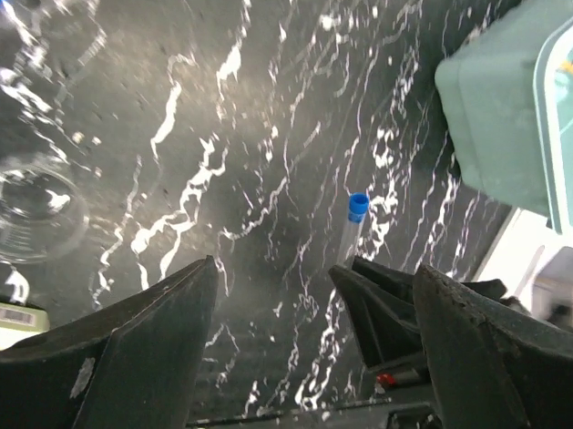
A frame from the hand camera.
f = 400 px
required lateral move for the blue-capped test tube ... right
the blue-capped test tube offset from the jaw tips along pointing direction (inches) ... 4
